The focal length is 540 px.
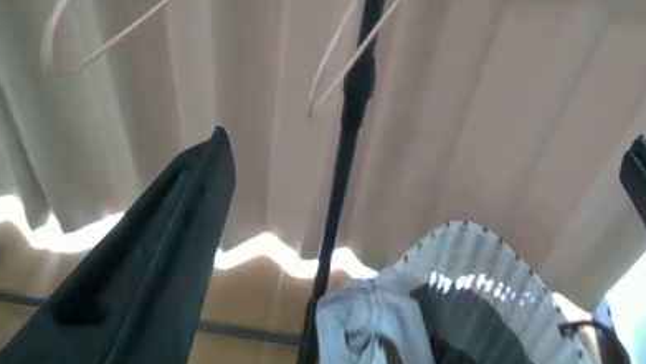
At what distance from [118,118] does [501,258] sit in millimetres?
732

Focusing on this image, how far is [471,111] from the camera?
1.03 m

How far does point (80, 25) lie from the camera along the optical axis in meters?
0.91

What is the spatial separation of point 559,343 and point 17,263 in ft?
3.51

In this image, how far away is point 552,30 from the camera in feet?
2.87

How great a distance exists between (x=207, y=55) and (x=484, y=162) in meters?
0.60

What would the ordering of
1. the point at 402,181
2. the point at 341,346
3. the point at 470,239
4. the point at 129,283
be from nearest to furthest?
the point at 129,283 < the point at 341,346 < the point at 470,239 < the point at 402,181

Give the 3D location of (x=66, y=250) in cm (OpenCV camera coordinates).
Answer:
(-54.2, 14.7, 123.0)

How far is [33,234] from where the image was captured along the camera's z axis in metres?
1.24

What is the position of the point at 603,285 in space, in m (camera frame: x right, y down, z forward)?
(0.698, 0.258, 1.256)

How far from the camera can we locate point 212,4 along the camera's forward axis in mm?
876

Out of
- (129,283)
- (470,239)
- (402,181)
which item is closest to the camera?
(129,283)

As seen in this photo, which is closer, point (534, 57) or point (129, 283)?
point (129, 283)

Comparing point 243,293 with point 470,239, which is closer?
point 470,239

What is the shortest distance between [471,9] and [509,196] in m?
0.49

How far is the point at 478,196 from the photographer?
3.922 ft

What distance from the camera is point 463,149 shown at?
43.47 inches

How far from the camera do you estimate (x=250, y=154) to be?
1126mm

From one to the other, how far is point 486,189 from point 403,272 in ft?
1.27

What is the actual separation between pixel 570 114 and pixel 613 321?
21.47 inches

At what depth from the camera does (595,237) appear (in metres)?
1.18

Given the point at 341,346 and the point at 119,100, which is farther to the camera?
the point at 119,100

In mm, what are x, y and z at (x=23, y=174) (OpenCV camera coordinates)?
(-608, -16, 1189)
